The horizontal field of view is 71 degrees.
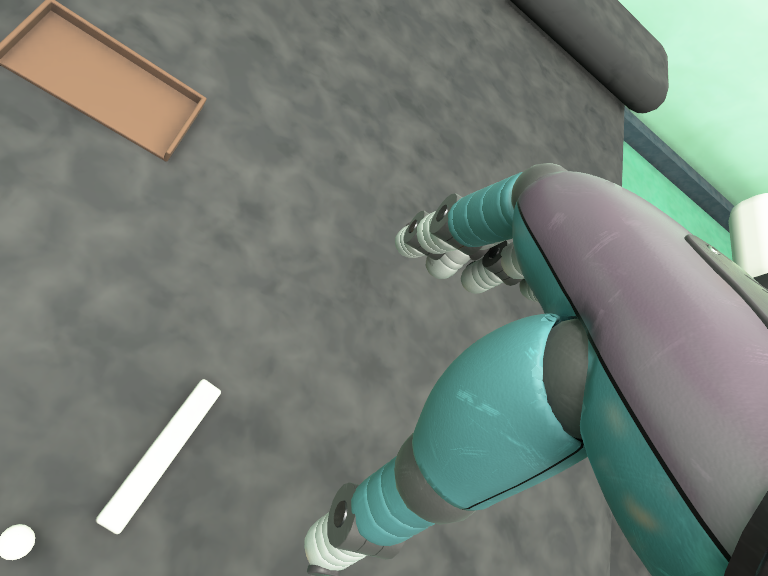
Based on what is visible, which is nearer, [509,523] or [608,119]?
[509,523]

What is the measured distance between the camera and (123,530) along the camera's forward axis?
43.5cm

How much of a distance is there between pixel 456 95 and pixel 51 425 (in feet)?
2.369

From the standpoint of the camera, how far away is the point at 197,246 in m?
0.549

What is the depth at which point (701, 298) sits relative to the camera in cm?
8.5

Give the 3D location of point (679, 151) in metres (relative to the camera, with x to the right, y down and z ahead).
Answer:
(1.710, -0.790, 3.114)

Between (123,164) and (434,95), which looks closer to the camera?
(123,164)

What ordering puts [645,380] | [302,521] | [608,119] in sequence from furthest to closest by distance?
1. [608,119]
2. [302,521]
3. [645,380]

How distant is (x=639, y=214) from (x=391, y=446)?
523mm

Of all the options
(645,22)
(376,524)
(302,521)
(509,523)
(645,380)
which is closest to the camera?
(645,380)

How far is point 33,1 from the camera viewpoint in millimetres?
541

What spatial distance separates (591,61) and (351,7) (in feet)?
1.845

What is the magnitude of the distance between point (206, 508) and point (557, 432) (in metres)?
0.454

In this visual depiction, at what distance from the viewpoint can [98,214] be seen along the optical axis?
0.507 m

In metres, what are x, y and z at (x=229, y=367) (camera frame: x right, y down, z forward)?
(-0.151, 0.078, 0.526)

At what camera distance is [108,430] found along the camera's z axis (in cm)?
45.2

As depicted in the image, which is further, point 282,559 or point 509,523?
point 509,523

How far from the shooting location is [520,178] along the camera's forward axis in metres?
0.142

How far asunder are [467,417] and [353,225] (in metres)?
0.577

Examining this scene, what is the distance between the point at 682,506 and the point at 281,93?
0.686m

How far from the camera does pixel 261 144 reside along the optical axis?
2.079 ft

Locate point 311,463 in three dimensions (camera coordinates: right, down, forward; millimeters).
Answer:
(-72, 175, 538)

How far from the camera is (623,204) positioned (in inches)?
4.37
